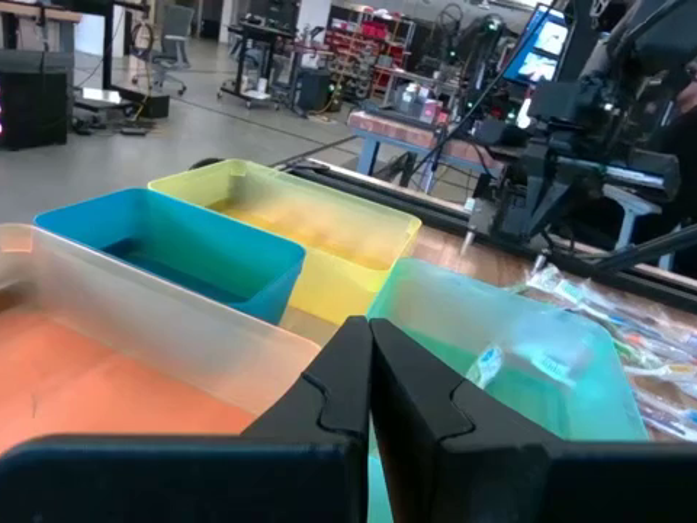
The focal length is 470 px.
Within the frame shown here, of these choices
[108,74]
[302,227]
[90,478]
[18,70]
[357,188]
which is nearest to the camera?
[90,478]

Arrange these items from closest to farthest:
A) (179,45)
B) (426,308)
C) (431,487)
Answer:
(431,487)
(426,308)
(179,45)

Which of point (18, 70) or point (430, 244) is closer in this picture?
point (430, 244)

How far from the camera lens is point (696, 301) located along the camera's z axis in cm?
71.4

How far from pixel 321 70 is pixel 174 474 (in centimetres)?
526.0

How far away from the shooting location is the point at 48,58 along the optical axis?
11.045 feet

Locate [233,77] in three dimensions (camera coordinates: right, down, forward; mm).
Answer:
(-1337, -2117, 5367)

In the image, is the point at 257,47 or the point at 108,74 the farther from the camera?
the point at 257,47

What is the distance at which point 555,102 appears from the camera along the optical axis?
1.393 ft

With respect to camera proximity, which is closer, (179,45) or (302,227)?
(302,227)

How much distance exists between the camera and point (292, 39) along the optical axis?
4.857 metres

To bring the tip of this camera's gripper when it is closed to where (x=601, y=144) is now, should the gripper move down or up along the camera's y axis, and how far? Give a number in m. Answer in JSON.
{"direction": "up", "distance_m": 0.126}

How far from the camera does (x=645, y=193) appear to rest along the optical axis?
42.5 centimetres

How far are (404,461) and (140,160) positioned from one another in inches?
156.84

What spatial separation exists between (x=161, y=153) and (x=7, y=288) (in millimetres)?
3909

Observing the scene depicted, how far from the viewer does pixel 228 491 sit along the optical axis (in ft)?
0.114

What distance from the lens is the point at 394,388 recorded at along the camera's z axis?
0.078 metres

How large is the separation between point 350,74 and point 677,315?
459.1cm

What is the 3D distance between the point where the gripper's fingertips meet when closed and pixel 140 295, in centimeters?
26.1

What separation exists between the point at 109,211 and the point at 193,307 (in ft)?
0.587

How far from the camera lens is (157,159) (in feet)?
12.240

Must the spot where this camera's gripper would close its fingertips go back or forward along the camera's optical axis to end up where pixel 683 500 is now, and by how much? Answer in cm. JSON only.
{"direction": "back", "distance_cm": 7.2}

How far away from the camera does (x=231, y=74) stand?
5367 mm

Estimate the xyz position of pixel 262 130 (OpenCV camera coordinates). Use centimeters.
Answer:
(-95.8, -144.6, 515.3)

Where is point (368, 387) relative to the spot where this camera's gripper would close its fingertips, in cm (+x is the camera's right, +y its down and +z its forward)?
(-0.1, 0.0, -3.5)

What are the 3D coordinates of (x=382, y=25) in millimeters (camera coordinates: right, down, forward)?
(322, -2265, 4542)

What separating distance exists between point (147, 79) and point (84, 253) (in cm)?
518.7
